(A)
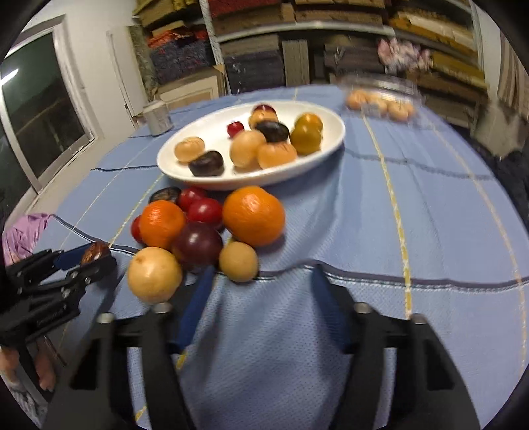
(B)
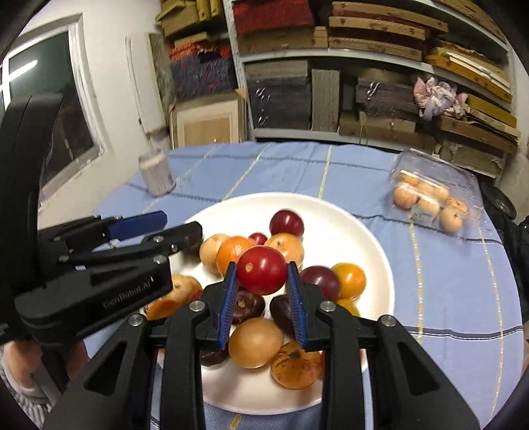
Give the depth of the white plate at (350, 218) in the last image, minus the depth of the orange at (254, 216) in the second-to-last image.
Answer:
9.1 cm.
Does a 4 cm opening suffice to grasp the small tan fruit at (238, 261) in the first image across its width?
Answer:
Yep.
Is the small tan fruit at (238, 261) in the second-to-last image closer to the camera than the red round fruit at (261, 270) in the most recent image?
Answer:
Nope.
